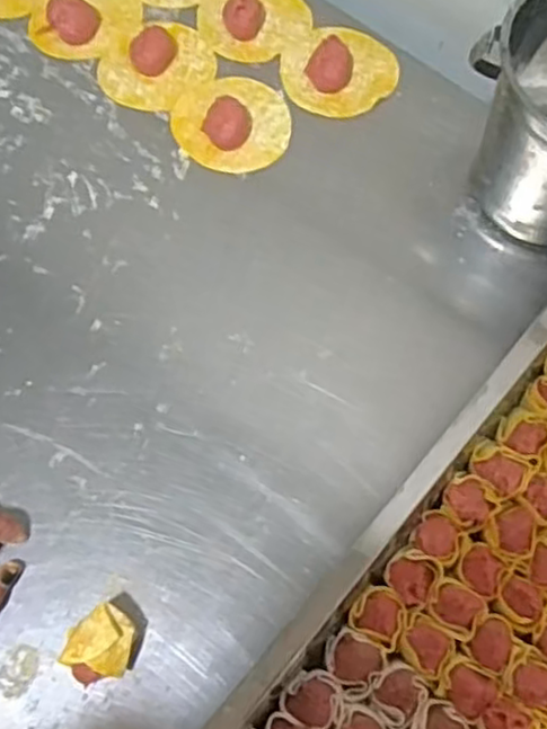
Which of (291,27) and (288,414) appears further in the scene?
(291,27)

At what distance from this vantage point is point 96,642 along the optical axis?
1.442 feet

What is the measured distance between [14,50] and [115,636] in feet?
1.46

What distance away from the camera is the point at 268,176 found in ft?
1.91

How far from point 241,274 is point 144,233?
0.247ft

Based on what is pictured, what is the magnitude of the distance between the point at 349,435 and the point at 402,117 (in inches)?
10.01

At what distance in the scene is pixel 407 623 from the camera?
444 mm

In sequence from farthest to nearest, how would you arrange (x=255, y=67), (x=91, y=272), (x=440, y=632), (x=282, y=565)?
(x=255, y=67)
(x=91, y=272)
(x=282, y=565)
(x=440, y=632)

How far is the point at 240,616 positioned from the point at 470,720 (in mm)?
144

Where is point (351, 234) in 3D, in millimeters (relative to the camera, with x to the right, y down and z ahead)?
(57, -94, 571)

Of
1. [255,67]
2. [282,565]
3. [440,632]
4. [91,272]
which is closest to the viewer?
[440,632]

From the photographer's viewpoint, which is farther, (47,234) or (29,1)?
(29,1)

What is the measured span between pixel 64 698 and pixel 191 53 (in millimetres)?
467

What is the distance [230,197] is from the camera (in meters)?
0.57

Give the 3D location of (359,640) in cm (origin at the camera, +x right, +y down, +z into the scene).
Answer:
(4.9, 15.7, 44.0)

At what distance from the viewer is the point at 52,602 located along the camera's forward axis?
18.77 inches

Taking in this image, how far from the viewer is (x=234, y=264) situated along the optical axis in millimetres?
557

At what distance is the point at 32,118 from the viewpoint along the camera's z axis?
59.2 centimetres

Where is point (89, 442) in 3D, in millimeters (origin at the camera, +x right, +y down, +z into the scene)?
(-120, 51, 511)

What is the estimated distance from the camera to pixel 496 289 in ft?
1.81

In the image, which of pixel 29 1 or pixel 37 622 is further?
pixel 29 1

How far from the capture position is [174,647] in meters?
0.47

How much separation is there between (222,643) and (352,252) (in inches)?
11.11
